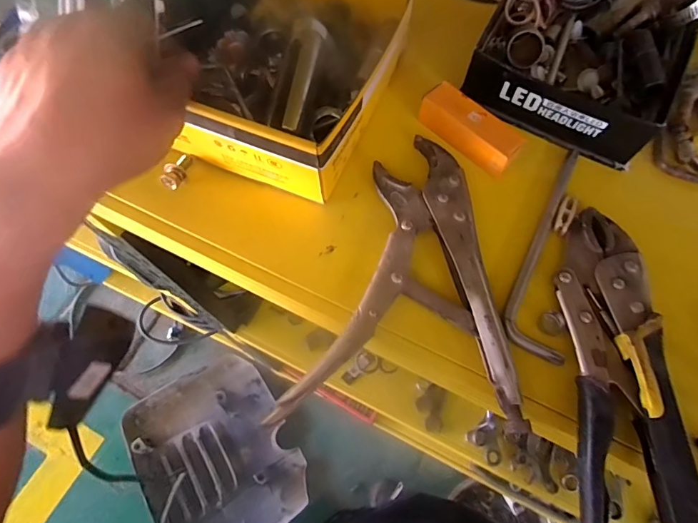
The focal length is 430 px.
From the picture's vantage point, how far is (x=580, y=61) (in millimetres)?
359

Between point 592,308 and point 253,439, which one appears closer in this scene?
point 592,308

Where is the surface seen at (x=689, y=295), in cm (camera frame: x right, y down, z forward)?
(24.4, 2.4, 29.8)

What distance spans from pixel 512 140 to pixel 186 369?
1444mm

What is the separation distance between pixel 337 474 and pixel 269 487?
8.73 inches

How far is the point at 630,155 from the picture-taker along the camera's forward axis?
32.2cm

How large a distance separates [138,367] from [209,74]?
1427mm

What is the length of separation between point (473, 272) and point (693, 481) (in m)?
0.164

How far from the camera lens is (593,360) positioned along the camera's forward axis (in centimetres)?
26.5

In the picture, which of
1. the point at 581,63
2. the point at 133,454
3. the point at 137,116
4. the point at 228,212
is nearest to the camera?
the point at 137,116

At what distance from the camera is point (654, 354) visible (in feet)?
0.845

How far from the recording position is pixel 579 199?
324 millimetres

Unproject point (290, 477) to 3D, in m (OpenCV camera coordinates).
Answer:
(-0.182, 0.675, 1.387)

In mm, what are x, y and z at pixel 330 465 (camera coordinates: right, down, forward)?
(-61, 676, 1463)

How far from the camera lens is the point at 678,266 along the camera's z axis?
0.307m

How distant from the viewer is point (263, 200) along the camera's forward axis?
32.9cm

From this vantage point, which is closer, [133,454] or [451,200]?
[451,200]

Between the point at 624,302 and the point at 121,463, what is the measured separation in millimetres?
1582

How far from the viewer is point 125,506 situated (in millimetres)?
1401

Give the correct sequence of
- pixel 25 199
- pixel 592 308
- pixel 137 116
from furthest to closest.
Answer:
pixel 592 308 > pixel 137 116 > pixel 25 199

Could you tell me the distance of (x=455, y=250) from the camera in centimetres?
29.3

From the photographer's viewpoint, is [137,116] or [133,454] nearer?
[137,116]

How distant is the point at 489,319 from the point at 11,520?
1702 mm
